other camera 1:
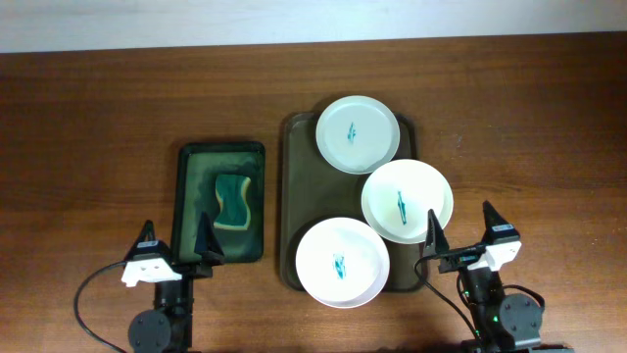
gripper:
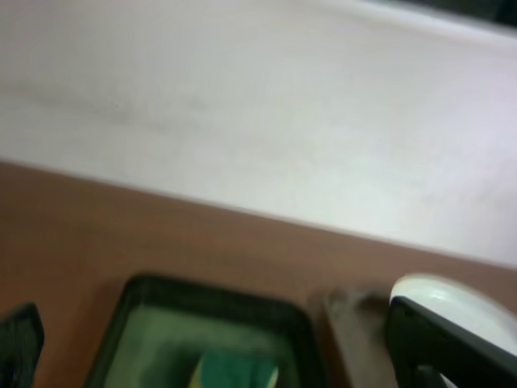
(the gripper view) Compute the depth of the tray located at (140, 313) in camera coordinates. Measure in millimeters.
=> approx. 359 mm
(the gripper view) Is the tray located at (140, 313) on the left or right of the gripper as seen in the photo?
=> left
